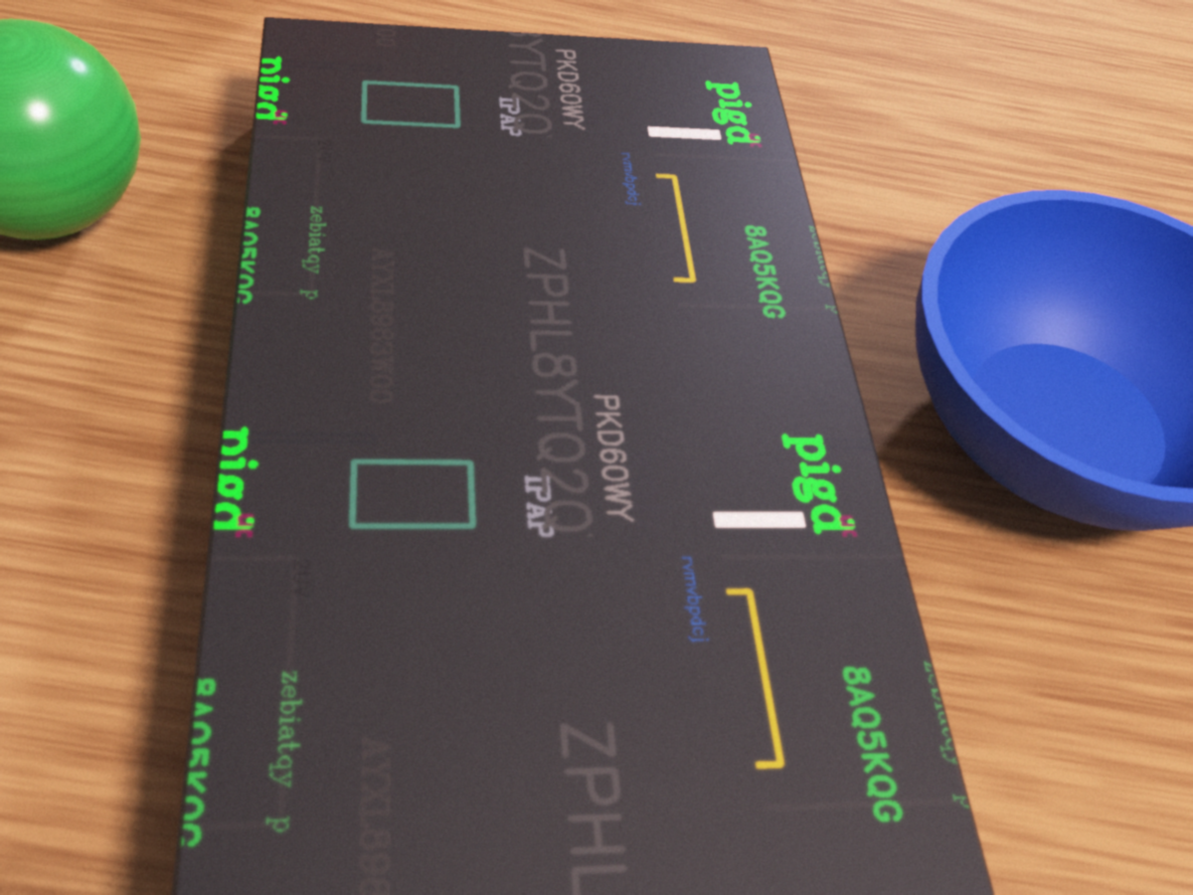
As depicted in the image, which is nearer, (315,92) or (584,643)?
(584,643)

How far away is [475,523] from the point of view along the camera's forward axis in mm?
215

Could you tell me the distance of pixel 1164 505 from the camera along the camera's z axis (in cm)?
23.3

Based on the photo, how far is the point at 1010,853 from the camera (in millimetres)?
221

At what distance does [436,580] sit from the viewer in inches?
8.15

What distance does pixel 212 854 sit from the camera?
0.177m

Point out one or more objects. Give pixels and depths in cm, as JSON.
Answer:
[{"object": "bowl", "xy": [1067, 353], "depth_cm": 29.0}]

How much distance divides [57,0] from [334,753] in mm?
226

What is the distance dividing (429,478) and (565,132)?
95 millimetres

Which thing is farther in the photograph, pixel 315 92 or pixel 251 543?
pixel 315 92

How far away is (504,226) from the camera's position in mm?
257

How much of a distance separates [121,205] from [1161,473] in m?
0.227

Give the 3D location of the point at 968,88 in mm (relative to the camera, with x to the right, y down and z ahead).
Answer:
(99, -96, 352)

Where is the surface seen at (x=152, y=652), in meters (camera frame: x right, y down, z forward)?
(-0.075, 0.035, 0.222)

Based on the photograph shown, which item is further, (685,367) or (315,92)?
(315,92)

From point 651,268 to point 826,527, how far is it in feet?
0.213

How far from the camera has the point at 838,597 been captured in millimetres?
215

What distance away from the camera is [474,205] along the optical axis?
26.0 centimetres
